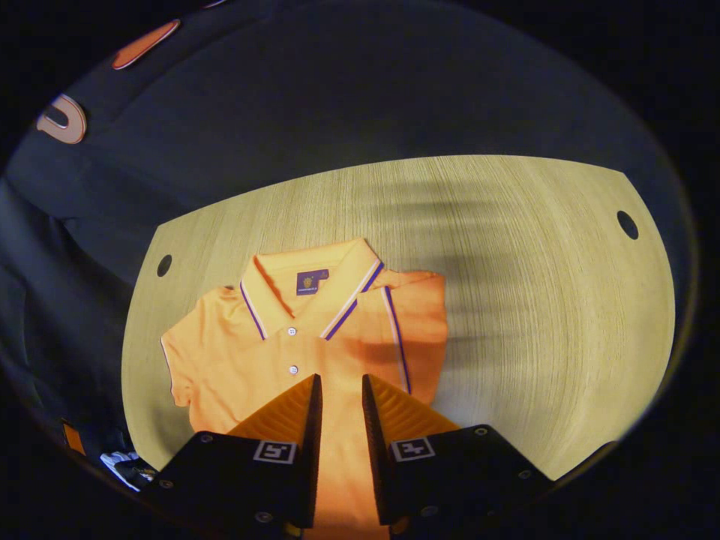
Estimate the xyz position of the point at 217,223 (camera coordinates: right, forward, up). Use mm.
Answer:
(-238, 347, 91)

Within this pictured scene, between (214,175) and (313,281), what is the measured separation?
0.303 metres

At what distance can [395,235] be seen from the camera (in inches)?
10.37

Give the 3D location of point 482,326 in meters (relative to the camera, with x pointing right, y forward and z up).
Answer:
(0.115, 0.197, -0.058)

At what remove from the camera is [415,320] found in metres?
0.206

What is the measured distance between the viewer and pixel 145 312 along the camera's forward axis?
30.3cm

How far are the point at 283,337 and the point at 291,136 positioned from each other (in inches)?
11.77

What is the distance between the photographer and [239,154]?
1.004 feet

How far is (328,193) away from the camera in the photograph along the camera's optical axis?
0.315 meters

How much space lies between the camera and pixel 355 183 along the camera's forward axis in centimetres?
31.4

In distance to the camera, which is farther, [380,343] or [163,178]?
[163,178]

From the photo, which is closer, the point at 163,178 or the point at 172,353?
the point at 172,353

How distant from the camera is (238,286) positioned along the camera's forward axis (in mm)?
276

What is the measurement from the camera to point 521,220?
0.233 metres

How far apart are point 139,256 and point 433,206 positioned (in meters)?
0.719

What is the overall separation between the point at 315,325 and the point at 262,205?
9.14 inches

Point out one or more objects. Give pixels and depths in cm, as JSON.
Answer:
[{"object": "shirt", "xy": [301, 352], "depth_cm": 21.7}, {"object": "wooden table", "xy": [526, 299], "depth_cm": 19.6}]

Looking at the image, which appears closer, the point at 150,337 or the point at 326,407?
the point at 326,407
